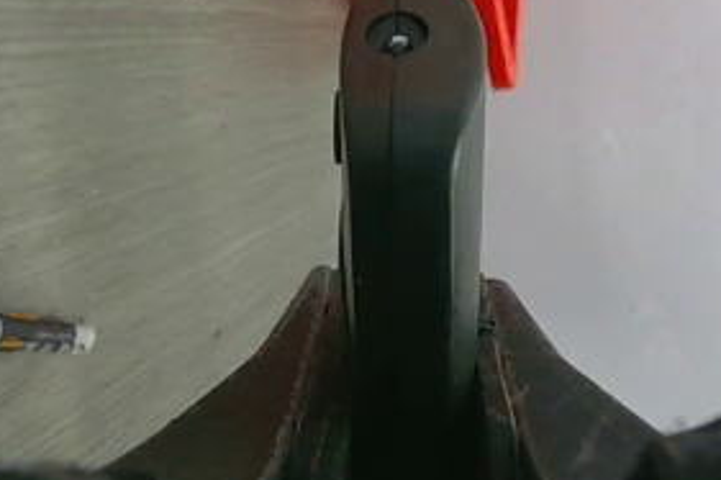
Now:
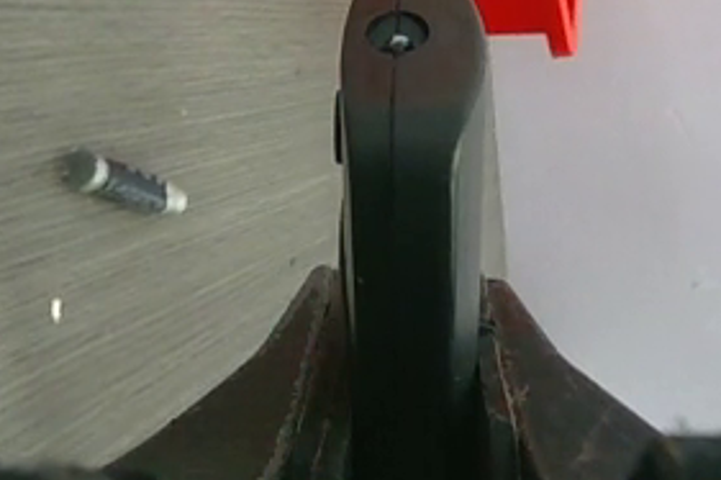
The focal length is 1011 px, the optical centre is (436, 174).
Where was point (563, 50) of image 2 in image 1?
[503, 79]
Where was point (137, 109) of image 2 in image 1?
[39, 197]
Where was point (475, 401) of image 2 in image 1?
on the gripper
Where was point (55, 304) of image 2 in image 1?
out of view
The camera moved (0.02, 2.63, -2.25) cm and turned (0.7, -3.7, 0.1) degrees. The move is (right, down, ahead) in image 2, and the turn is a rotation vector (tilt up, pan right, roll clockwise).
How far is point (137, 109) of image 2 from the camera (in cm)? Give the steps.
Same point in image 1: (39, 197)
Lens distortion: small
With the camera's turn undone = (39, 197) rotated by (-0.7, 3.7, -0.1) degrees = (113, 209)
Shift in y = 209 - 109 = 100 px
Pixels from centre = 209 - 174 = 35 px
Depth = (focal length × move down - pixels from centre × move ahead) / shift = (1011 × 2.63 - 35 × (-2.25)) / 100 = (2658.93 - (-78.75)) / 100 = 2737.68 / 100 = 27.4 cm
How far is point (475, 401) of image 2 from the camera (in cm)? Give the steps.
Same point in image 1: it moves with the camera, so can't triangulate
Estimated depth ≈ 9.8 cm
